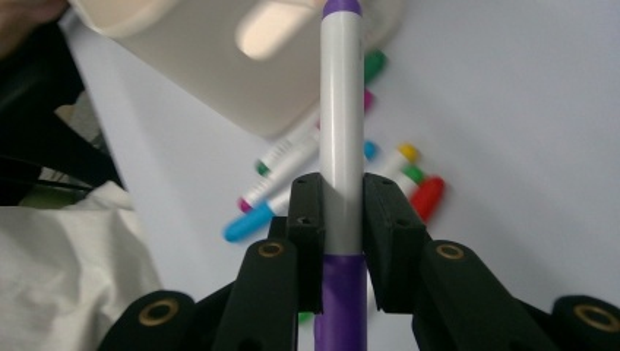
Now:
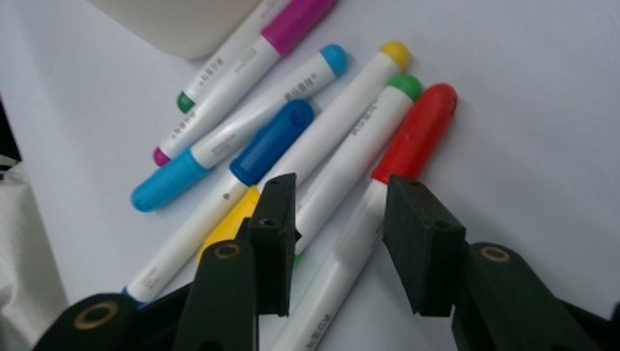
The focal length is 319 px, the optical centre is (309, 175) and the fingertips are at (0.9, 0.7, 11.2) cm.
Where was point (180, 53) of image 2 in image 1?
[258, 131]
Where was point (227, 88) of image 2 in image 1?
[293, 163]
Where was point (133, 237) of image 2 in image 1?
[220, 260]
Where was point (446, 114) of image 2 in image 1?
[438, 196]
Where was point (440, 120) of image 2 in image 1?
[434, 199]
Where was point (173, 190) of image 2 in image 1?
[253, 229]
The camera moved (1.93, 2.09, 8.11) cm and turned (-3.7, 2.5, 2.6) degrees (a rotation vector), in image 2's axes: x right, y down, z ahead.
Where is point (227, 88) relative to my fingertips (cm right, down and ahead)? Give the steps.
Match in image 1: (293, 163)
Lens distortion: small
Corrected for the turn = (293, 163) rotated by (3.7, -2.5, -2.6) degrees = (278, 143)
Disparity in y = 143 − 88 = 55 px
Pixels from centre = 143 − 175 = -32 px
Depth = (focal length × move down − pixels from centre × move ahead) ÷ disparity = (319 × 2.09 − (-32) × 8.11) ÷ 55 = (666.71 − (-259.52)) ÷ 55 = 926.23 ÷ 55 = 16.8 cm
Right of the camera = (x − centre x) × depth ÷ focal length = (227 − 309) × 16.8 ÷ 319 = -4.3 cm
Down from the camera = (y − centre y) × depth ÷ focal length = (88 − 175) × 16.8 ÷ 319 = -4.6 cm
Offset = (right, down, depth) − fingertips = (-4.3, -4.6, 16.8) − (0.9, 0.7, 11.2) = (-5.2, -5.3, 5.6) cm
Between the fingers? no
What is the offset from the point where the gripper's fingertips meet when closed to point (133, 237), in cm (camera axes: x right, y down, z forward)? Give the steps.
Match in image 1: (220, 260)
Lens distortion: small
Corrected for the turn = (220, 260) rotated by (3.7, -2.5, -2.6) degrees = (210, 243)
Disparity in x = 210 − 133 = 77 px
Pixels from centre = 210 − 309 = -99 px
Depth = (focal length × move right − pixels from centre × move ahead) ÷ disparity = (319 × 1.93 − (-99) × 8.11) ÷ 77 = (615.67 − (-802.89)) ÷ 77 = 1418.56 ÷ 77 = 18.4 cm
Right of the camera = (x − centre x) × depth ÷ focal length = (133 − 309) × 18.4 ÷ 319 = -10.2 cm
Down from the camera = (y − centre y) × depth ÷ focal length = (237 − 175) × 18.4 ÷ 319 = 3.6 cm
Offset = (right, down, depth) − fingertips = (-10.2, 3.6, 18.4) − (0.9, 0.7, 11.2) = (-11.1, 2.9, 7.2) cm
Between the fingers? no
